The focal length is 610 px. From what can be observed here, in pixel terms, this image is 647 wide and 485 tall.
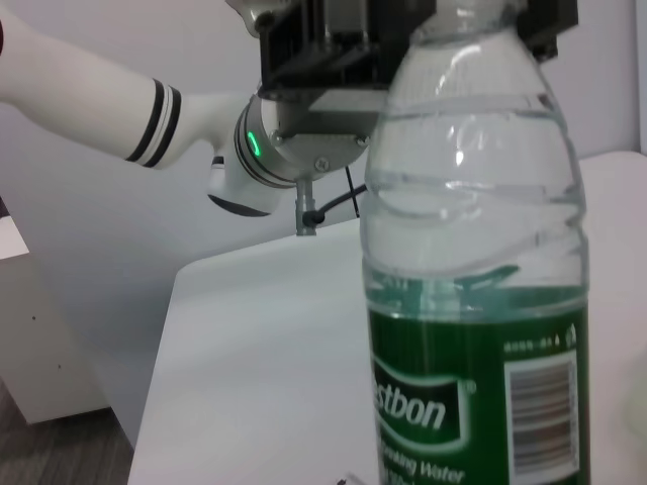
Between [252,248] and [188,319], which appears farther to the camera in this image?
[252,248]

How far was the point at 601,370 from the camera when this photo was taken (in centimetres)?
43.8

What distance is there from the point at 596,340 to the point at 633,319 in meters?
0.038

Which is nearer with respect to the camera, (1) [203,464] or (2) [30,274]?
(1) [203,464]

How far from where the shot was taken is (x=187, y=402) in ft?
1.679

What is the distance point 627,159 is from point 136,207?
587 mm

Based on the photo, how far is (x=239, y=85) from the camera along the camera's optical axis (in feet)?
2.261

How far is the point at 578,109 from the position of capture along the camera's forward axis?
75.5cm

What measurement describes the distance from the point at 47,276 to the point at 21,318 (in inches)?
38.09

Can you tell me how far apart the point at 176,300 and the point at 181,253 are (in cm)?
10.4

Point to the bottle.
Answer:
(476, 304)

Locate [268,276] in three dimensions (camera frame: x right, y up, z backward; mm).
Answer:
(-69, -35, -681)

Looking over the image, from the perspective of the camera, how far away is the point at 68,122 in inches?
14.81

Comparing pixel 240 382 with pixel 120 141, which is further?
pixel 240 382

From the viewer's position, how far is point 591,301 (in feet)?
1.673

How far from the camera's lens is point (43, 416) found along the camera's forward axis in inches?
69.29

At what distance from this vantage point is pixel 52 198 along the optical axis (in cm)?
70.7

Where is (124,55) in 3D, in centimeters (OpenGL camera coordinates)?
(-21.8, 20.1, -65.5)
